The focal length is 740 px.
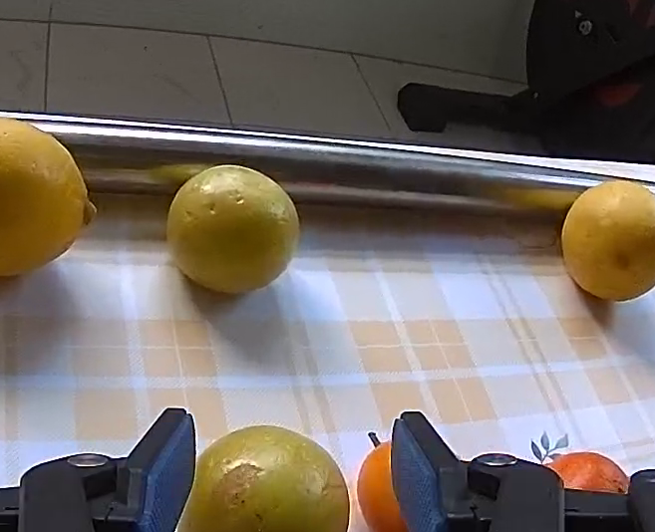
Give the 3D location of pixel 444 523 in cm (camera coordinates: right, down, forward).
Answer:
(1.7, 3.6, 10.1)

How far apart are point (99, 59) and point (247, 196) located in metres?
1.07

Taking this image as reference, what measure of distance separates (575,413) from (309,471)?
15.0cm

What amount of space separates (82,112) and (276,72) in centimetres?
39.0

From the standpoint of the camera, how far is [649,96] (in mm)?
1102

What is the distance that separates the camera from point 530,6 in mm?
1471

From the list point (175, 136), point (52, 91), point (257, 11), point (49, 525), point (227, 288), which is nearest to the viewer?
point (49, 525)

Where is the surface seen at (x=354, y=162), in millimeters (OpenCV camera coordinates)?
(12, -45, 322)

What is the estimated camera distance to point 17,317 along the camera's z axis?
0.24 m

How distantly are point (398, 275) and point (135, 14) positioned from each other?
1.13 m

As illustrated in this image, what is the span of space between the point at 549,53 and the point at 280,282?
1168 mm

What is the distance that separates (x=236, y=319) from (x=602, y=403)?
15.9 cm

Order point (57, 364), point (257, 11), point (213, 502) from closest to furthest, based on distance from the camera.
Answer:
point (213, 502), point (57, 364), point (257, 11)

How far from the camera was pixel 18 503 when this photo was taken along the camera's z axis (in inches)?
3.61

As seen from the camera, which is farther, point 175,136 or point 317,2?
point 317,2

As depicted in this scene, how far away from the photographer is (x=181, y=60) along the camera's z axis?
50.12 inches

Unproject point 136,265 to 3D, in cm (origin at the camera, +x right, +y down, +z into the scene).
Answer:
(-7.1, 0.0, 27.3)

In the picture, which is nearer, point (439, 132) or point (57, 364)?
point (57, 364)

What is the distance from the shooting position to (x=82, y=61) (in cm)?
118.6

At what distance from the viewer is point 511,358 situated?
0.30 meters

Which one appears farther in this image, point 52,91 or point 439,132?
point 439,132

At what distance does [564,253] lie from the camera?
1.126ft

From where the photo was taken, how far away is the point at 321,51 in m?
1.44
